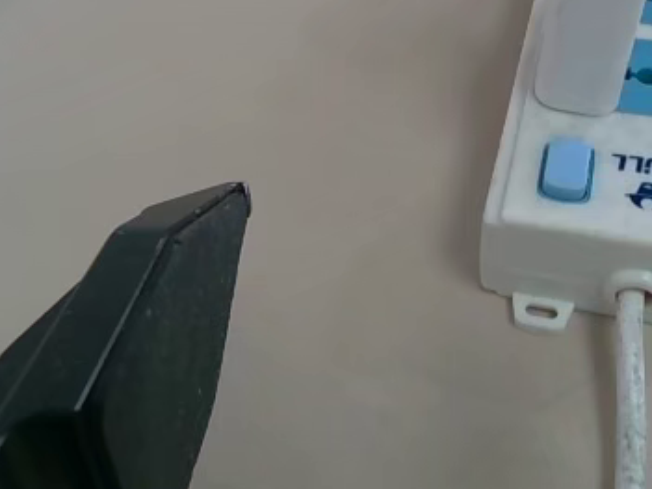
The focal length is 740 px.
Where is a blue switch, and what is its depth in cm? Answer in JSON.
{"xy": [567, 168], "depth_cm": 17.7}
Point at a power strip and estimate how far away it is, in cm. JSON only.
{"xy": [604, 203], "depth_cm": 17.4}
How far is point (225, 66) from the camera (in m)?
0.25
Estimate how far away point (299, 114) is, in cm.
23.7
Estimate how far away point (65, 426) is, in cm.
5.8
